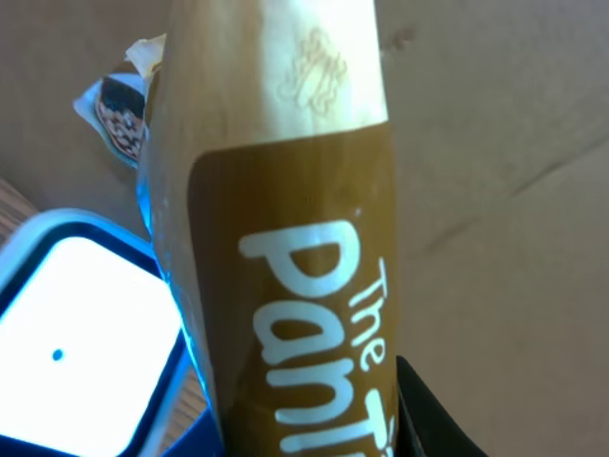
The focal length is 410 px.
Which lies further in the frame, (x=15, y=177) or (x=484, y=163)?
(x=15, y=177)

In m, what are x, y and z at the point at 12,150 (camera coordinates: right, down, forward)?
(-0.185, -0.050, 0.271)

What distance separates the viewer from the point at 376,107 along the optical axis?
0.061m

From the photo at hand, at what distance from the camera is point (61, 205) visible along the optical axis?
0.911 ft

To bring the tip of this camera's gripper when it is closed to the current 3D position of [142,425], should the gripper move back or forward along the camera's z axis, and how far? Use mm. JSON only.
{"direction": "forward", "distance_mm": 72}

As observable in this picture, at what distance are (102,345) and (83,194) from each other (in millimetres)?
141

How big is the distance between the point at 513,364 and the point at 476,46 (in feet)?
0.637

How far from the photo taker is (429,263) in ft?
0.782

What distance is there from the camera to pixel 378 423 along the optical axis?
6.7cm

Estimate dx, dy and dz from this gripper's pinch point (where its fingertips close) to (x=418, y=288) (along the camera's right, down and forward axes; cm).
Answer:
(6.4, 0.2, 15.3)

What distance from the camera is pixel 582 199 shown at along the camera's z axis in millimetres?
201

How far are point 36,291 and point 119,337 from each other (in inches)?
1.37

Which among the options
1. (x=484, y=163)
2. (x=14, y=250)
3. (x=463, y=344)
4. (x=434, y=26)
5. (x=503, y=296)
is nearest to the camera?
(x=14, y=250)

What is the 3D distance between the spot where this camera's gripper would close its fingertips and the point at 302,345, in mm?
38

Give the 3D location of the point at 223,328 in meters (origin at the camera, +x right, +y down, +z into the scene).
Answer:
(-0.012, 0.015, 0.063)

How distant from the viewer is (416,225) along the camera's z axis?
0.230m

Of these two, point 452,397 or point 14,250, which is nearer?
point 14,250

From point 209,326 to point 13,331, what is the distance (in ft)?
0.412

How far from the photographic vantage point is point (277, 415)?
6.4 cm

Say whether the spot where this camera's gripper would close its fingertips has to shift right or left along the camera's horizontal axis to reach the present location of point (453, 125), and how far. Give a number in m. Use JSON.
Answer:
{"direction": "right", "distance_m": 0.069}

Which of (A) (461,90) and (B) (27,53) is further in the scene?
(B) (27,53)

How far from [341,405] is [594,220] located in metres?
0.205

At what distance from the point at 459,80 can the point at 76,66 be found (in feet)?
0.683

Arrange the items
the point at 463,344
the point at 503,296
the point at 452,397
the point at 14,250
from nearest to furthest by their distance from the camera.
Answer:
the point at 14,250 < the point at 503,296 < the point at 463,344 < the point at 452,397

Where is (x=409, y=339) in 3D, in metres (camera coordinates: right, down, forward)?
(0.069, 0.073, 0.266)

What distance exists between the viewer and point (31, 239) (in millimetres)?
163

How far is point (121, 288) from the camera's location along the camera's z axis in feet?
0.586
